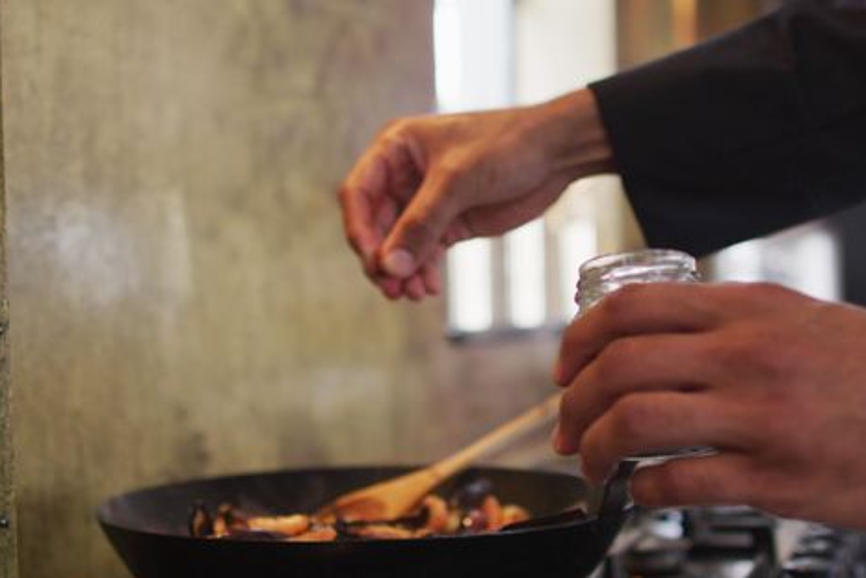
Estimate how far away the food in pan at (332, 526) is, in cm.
105.1
